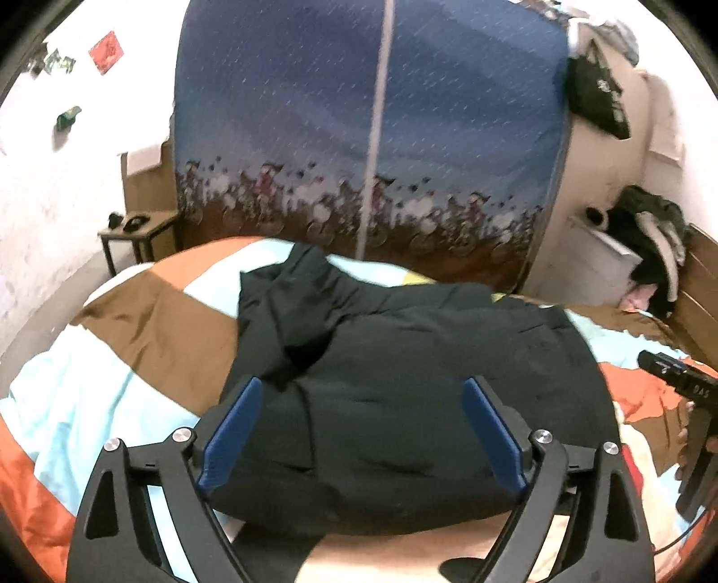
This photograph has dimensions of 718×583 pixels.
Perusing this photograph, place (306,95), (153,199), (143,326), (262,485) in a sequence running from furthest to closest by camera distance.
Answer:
(153,199), (306,95), (143,326), (262,485)

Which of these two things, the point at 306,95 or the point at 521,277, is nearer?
the point at 306,95

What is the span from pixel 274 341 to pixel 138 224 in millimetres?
969

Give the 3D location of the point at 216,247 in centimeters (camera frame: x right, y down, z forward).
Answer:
(-26.5, -10.1, 45.5)

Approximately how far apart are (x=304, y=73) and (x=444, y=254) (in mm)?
833

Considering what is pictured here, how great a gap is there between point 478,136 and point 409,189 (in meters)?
0.324

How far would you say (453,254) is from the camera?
102.9 cm

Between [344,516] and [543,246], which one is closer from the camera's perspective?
[344,516]

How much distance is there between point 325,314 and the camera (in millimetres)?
268

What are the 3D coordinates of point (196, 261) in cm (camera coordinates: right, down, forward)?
(-27.5, -6.9, 40.3)

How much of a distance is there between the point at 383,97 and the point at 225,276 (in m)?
0.733

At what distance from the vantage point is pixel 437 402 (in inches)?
8.31

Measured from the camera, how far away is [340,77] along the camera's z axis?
25.75 inches

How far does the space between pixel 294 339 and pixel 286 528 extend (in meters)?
0.174

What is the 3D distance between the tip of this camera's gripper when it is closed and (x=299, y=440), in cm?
11.0

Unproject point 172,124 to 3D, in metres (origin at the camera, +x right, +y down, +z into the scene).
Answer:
(-0.724, -0.688, 0.717)

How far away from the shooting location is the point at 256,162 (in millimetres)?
810

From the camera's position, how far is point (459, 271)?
3.567 ft

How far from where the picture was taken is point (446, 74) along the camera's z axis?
634 millimetres

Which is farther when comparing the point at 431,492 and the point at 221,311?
the point at 221,311

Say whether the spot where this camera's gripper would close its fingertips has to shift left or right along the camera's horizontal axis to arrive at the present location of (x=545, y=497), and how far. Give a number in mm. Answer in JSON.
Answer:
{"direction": "right", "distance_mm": 47}

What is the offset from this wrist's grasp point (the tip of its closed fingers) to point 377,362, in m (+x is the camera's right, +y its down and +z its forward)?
(0.015, 0.016, 0.102)

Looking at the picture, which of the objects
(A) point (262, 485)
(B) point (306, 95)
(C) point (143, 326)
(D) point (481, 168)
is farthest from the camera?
(D) point (481, 168)

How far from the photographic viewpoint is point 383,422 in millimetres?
201

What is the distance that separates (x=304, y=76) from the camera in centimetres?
64.6

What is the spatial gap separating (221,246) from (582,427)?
2.079ft

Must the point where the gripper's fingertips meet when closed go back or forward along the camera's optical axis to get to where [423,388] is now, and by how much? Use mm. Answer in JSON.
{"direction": "forward", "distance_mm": 87}
